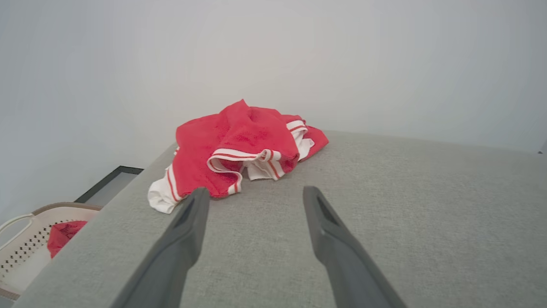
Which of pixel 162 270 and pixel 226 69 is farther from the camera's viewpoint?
pixel 226 69

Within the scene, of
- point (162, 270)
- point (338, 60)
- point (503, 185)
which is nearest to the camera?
point (162, 270)

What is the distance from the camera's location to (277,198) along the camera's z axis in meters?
0.297

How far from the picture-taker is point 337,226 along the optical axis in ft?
0.271

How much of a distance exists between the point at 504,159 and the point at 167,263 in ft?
1.621

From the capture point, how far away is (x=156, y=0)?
0.548 metres

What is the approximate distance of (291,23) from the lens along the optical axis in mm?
534

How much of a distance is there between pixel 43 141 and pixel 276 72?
73.5 cm

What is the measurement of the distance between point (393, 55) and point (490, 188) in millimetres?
357

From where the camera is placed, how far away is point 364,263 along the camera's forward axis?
69 millimetres

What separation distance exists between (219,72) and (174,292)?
0.615m

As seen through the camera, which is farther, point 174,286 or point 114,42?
point 114,42

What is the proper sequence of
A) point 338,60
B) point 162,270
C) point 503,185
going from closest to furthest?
point 162,270, point 503,185, point 338,60

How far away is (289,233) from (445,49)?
553 mm

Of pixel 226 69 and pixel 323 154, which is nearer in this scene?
pixel 323 154

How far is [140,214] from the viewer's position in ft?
0.938

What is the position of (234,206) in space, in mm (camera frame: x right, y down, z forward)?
(-48, 63, 287)

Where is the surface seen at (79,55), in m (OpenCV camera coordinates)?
(-0.563, -0.287, 0.641)

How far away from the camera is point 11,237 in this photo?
0.557 meters

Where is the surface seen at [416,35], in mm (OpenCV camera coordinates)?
(308, -255, 526)

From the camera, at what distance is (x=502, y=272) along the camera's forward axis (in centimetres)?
21.8

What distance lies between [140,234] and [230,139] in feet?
0.502

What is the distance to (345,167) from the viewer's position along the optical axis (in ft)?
1.153
